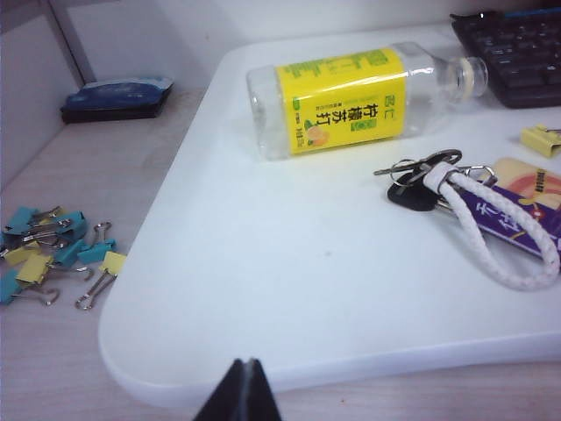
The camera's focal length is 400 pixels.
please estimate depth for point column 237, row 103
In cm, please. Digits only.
39.3
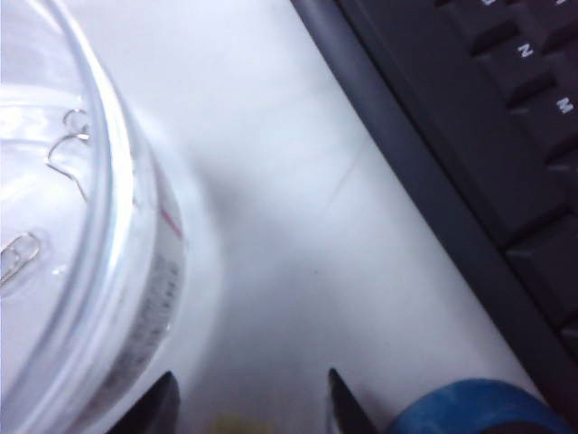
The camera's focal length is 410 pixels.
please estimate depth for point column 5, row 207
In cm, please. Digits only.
11.6
